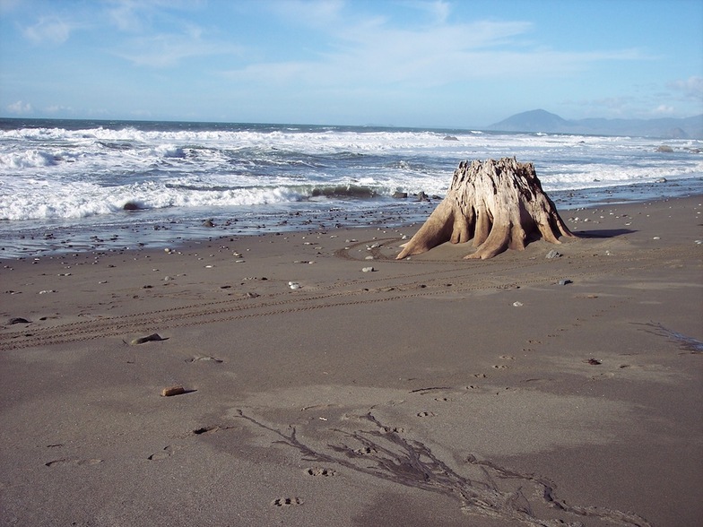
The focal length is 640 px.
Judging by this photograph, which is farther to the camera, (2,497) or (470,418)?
(470,418)

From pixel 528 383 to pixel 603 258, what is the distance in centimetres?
512

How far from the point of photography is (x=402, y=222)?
14.3 meters

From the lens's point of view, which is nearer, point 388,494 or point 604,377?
point 388,494

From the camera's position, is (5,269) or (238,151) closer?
(5,269)

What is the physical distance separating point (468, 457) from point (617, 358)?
218cm

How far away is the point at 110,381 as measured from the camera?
14.6ft

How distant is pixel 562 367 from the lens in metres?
4.66

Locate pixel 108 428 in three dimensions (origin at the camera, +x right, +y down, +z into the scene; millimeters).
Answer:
(-1398, 950, 3648)

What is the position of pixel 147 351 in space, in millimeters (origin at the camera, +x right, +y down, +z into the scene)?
(-1645, 712, 5125)

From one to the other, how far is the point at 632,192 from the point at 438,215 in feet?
46.0

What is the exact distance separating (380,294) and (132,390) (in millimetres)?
3439

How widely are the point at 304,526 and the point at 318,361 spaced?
7.33ft

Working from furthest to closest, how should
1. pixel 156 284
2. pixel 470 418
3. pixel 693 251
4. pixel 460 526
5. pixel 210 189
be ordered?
1. pixel 210 189
2. pixel 693 251
3. pixel 156 284
4. pixel 470 418
5. pixel 460 526

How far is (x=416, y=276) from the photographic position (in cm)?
820

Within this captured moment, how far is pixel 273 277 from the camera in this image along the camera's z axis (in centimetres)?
833

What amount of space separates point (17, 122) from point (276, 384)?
68604 mm

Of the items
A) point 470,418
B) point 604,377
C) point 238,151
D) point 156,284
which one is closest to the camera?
point 470,418

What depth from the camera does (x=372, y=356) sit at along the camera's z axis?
498 cm

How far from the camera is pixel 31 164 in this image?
22188mm

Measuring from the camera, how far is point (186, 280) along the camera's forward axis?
8180 millimetres

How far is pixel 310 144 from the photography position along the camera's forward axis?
44.9 m

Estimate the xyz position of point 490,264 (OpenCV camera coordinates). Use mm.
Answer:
(1909, 19, 8758)
